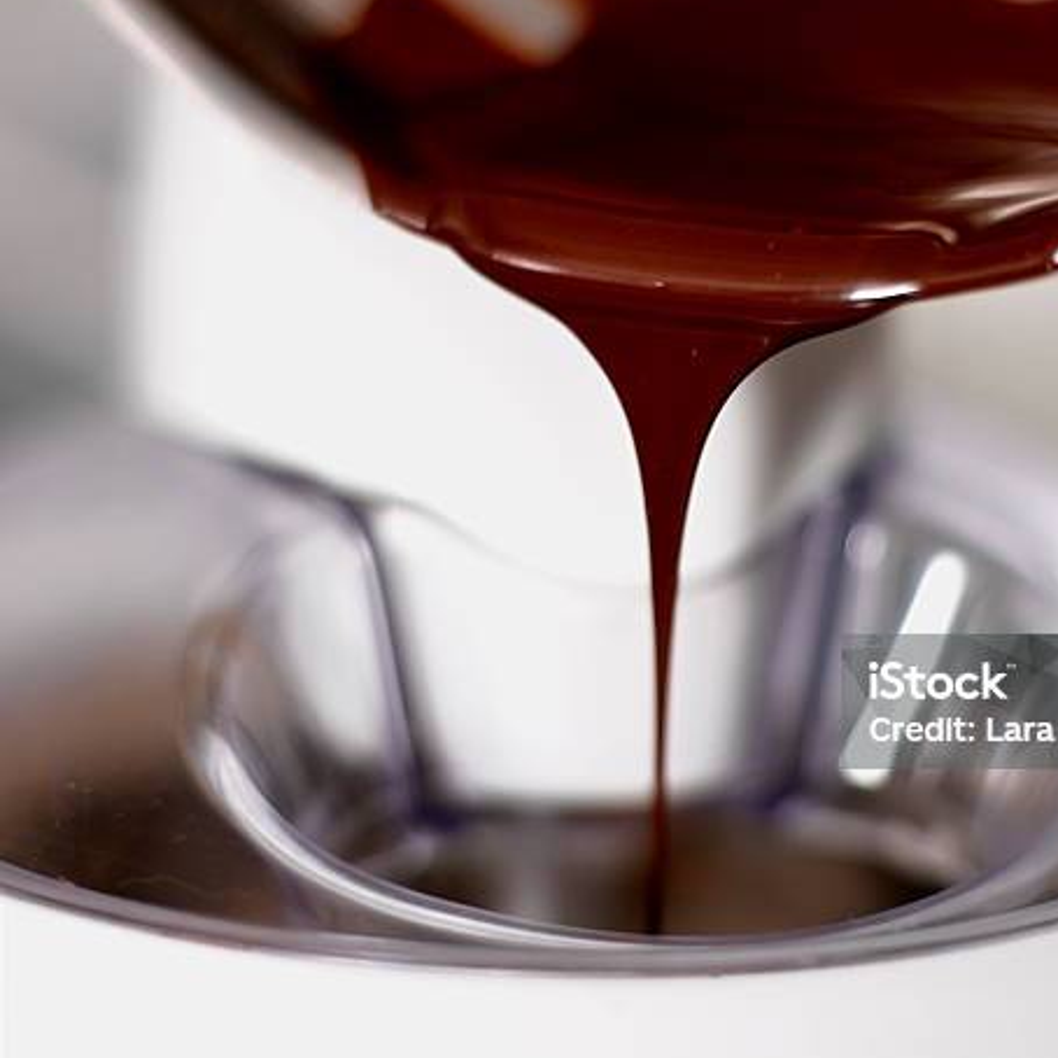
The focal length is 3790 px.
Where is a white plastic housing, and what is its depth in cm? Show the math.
Location: (434, 364)
Edges: (133, 245), (798, 504)
Size in pixels = √((798 − 133)² + (504 − 245)²) = 714 px
Actual size ≈ 10.0 cm
Distance = focal length × actual size ÷ size in pixels = 3790 × 10.0 ÷ 714 = 53.1 cm
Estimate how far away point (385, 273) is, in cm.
52.7
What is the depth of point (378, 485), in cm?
53.9
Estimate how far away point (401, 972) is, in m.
0.429
